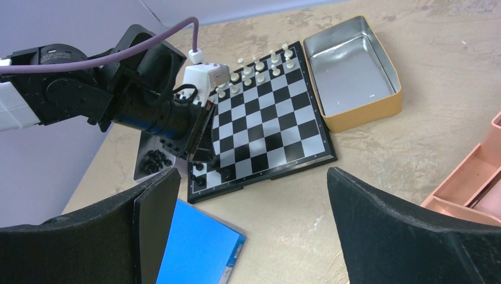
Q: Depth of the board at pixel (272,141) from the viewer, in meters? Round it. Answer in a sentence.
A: The camera sees the board at pixel (272,141) at a depth of 0.45 m.
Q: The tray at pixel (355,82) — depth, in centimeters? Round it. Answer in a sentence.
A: The tray at pixel (355,82) has a depth from the camera of 44 cm.
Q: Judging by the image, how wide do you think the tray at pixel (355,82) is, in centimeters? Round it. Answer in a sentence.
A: Width-wise, the tray at pixel (355,82) comes in at 13 cm.
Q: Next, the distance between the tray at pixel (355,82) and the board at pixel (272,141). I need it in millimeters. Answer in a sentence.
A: The segment joining the tray at pixel (355,82) and the board at pixel (272,141) has a length of 177 mm.
